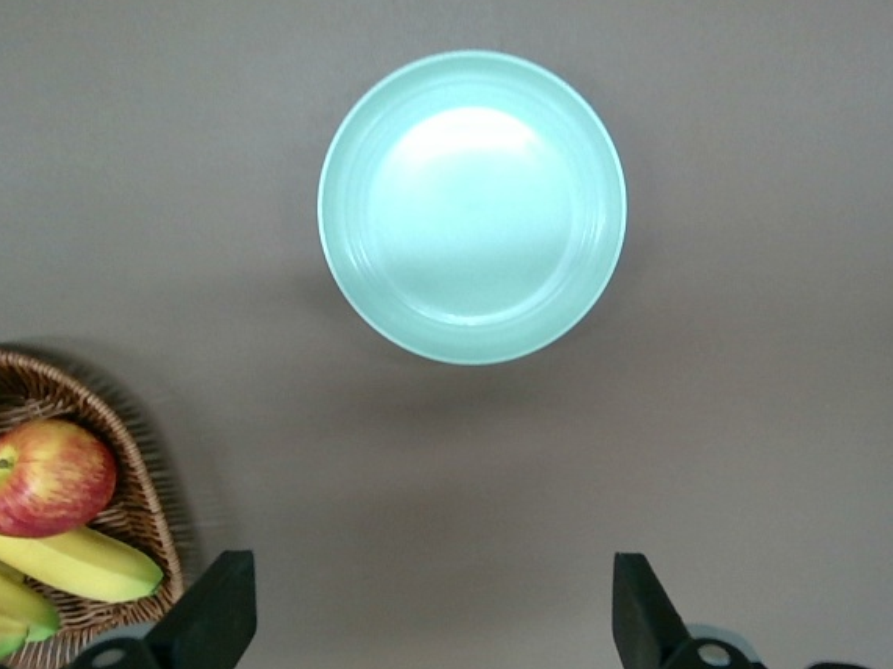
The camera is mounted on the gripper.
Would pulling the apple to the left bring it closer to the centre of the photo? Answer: no
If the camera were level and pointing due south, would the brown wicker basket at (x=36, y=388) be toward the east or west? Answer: east
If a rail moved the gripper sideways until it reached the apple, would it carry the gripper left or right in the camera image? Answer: left
